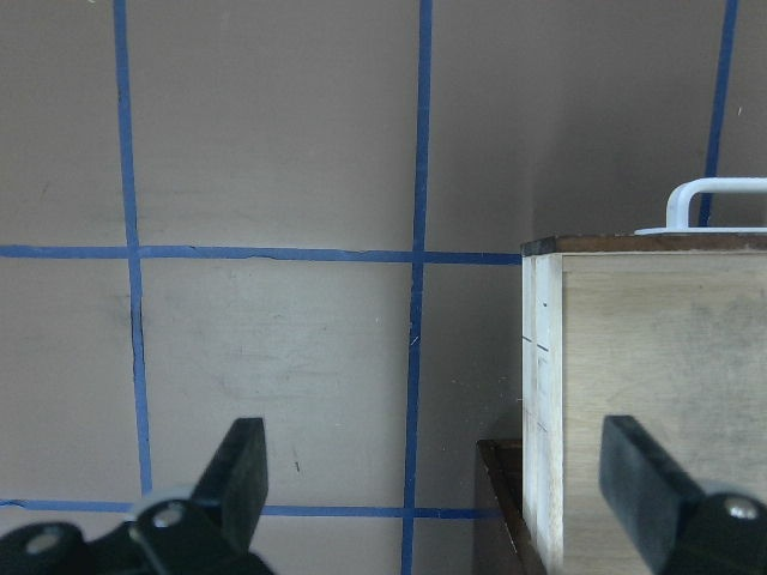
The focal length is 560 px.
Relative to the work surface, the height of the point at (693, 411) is twelve centimetres.
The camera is forty-seven centimetres above the work surface.
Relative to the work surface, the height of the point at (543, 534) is sixteen centimetres.
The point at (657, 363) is eleven centimetres above the work surface.
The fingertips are thirty-two centimetres off the work surface.
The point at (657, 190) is zero centimetres above the work surface.
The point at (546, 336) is fifteen centimetres above the work surface.
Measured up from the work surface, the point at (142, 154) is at zero centimetres.
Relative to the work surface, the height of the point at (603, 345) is eleven centimetres.
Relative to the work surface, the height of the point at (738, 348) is eleven centimetres.
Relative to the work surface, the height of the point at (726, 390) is twelve centimetres.
